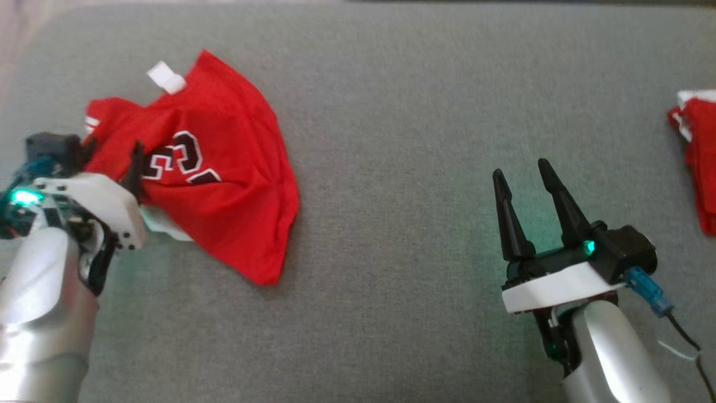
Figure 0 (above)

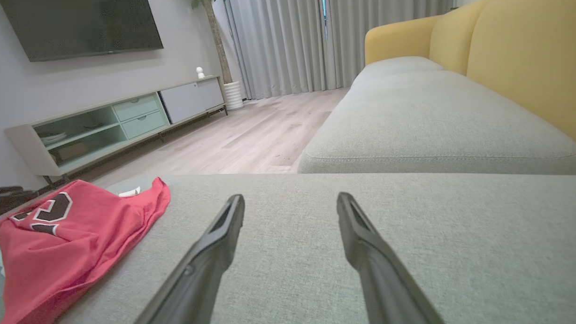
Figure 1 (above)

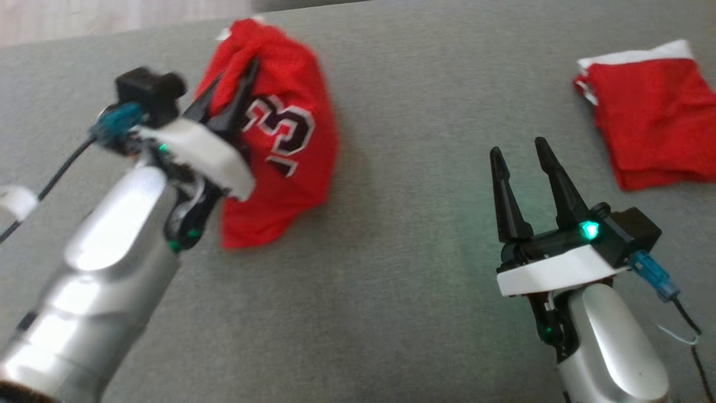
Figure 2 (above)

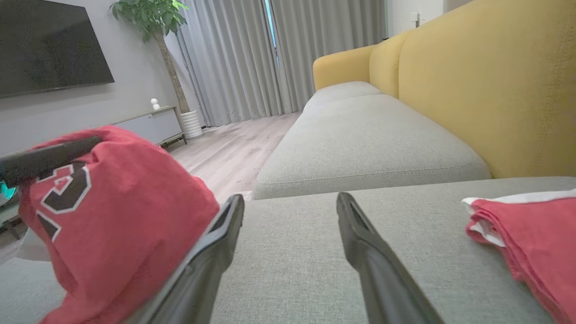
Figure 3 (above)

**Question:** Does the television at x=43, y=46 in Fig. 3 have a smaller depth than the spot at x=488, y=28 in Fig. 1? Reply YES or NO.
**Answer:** NO.

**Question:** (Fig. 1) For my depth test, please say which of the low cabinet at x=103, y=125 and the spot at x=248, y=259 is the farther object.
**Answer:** The low cabinet at x=103, y=125.

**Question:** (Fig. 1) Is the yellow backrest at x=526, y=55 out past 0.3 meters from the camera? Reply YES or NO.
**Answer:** YES.

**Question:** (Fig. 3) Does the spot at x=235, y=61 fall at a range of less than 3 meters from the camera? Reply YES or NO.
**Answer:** NO.

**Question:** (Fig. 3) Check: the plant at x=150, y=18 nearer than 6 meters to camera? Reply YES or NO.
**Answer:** YES.

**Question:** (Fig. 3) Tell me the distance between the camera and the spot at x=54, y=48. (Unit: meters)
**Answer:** 1.90 meters.

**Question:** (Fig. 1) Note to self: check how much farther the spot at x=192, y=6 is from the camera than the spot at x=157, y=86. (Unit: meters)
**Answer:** 0.49 meters.

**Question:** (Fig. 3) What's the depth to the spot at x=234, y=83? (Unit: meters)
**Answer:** 3.70 meters.

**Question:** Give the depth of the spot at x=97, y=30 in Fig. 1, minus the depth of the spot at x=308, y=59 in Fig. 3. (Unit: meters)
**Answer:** -1.50 meters.

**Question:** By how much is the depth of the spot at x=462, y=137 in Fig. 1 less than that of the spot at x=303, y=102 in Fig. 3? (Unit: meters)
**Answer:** 3.15 meters.

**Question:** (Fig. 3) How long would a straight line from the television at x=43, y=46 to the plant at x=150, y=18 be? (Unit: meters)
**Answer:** 1.37 meters.

